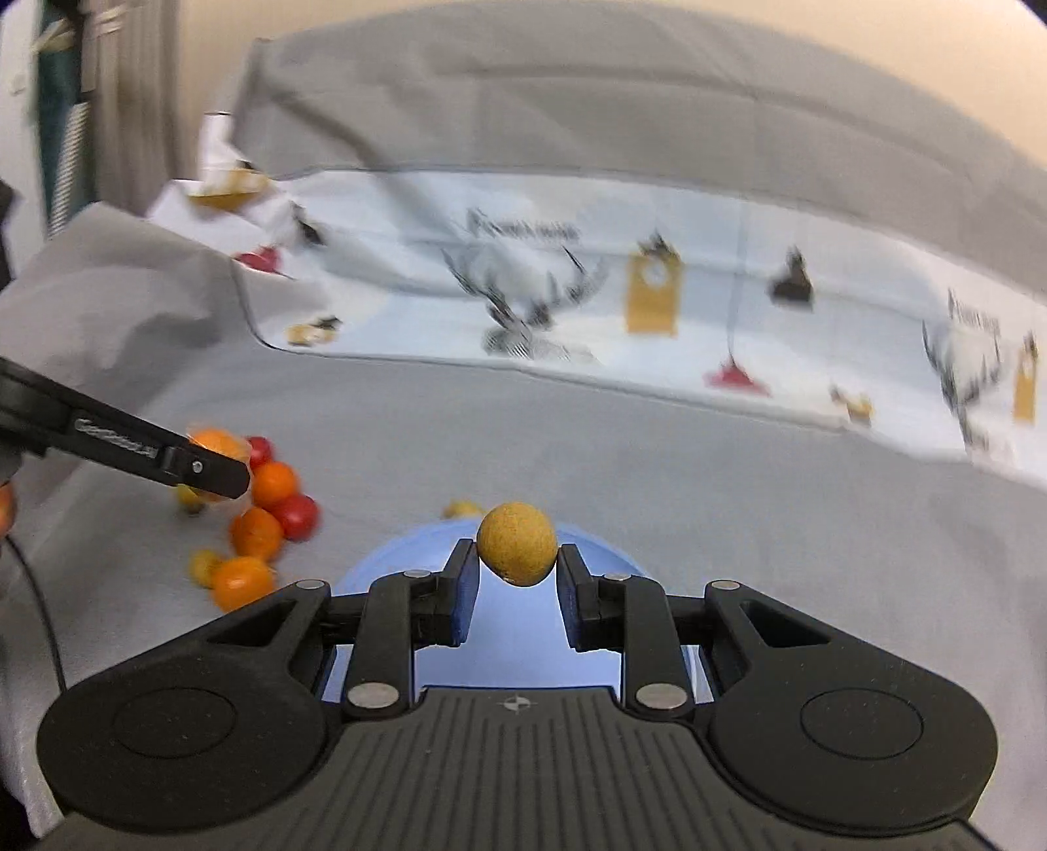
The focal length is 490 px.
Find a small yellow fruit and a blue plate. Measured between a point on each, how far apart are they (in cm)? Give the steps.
Small yellow fruit: pixel (514, 536), depth ≈ 13.6 cm
Blue plate: pixel (517, 645), depth ≈ 25.9 cm
Difference in the image plane ≈ 8.9 cm
Depth difference = 25.9 - 13.6 = 12.3 cm
Straight-line distance = √(difference in the image plane² + depth difference²) = √(8.9² + 12.3²) = 15.2 cm
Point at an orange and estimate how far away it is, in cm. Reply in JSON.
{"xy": [241, 580], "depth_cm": 25.3}
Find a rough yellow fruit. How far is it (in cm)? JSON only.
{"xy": [456, 509], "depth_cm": 33.0}
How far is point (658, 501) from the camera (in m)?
0.36
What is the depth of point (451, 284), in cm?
57.3
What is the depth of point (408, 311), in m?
0.58
